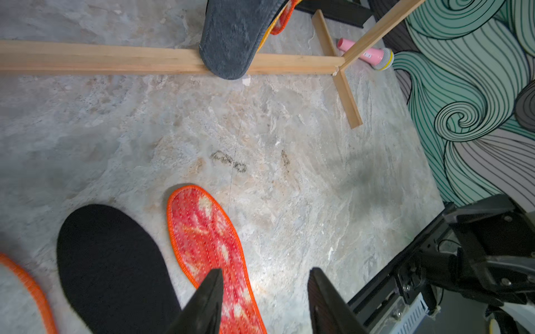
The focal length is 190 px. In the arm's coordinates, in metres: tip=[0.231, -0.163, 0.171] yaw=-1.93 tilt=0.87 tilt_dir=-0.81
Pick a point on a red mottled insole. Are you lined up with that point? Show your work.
Red mottled insole: at (205, 240)
Where the gripper would land if it went straight down: (205, 248)
Offset right in the picture ≈ -0.001 m
Offset up in the picture ≈ 0.009 m
Picture right, in the arm's axes = (cos(yaw), sin(yaw)) = (cos(-1.93), sin(-1.93)) = (-0.352, -0.936)
Picture up, in the arm's axes = (-sin(yaw), cos(yaw)) = (0.936, -0.352)
Move = offset right × picture right + offset up × picture up = -0.001 × (-0.352, -0.936) + 0.009 × (0.936, -0.352) = (0.009, -0.002) m
Target = tip + move = (0.231, -0.163) + (0.009, -0.002) = (0.240, -0.165) m
Length of the move = √(0.009² + (-0.002)²) = 0.009 m
Lined up (within 0.02 m)? 0.009 < 0.02, so yes
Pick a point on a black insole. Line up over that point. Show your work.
Black insole: at (114, 276)
Where the gripper would land if it went straight down: (205, 248)
Offset right in the picture ≈ -0.088 m
Offset up in the picture ≈ -0.020 m
Picture right, in the arm's axes = (cos(yaw), sin(yaw)) = (cos(-1.93), sin(-1.93)) = (-0.352, -0.936)
Picture up, in the arm's axes = (-sin(yaw), cos(yaw)) = (0.936, -0.352)
Move = offset right × picture right + offset up × picture up = -0.088 × (-0.352, -0.936) + (-0.020) × (0.936, -0.352) = (0.012, 0.089) m
Target = tip + move = (0.231, -0.163) + (0.012, 0.089) = (0.243, -0.074) m
Length of the move = √(0.012² + 0.089²) = 0.090 m
Already lined up (within 0.02 m)? 0.090 ≥ 0.02, so no
